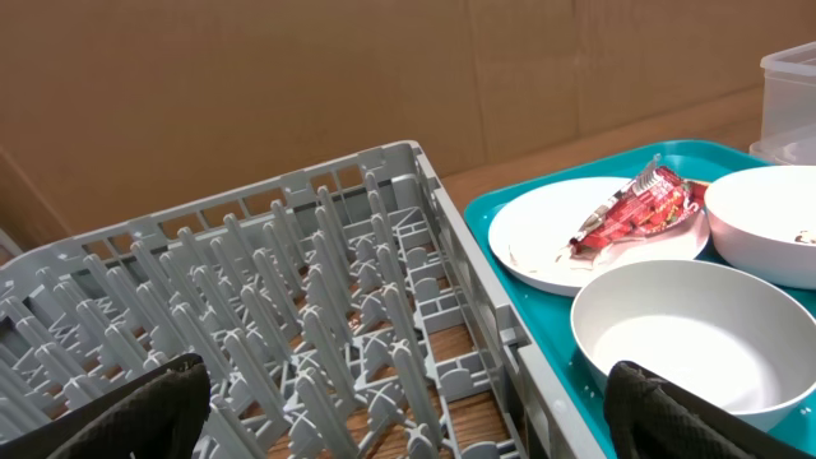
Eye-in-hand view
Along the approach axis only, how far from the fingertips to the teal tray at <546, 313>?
~0.200 m
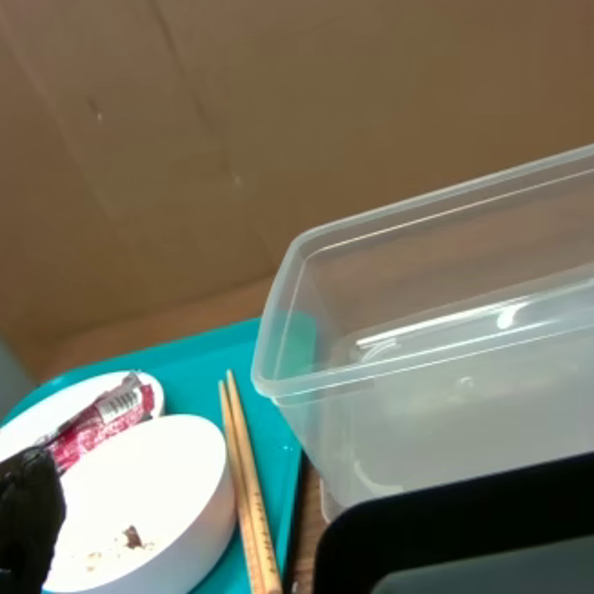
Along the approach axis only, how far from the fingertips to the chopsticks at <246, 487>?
~0.191 m
